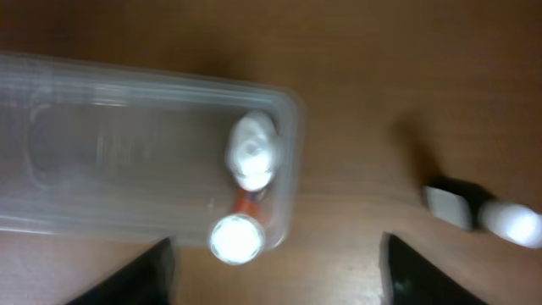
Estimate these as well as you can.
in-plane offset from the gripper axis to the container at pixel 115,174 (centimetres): left 18.3, then down 8.8
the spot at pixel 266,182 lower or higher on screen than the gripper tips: higher
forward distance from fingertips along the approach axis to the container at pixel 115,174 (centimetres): 21.1
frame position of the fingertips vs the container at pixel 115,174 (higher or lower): lower
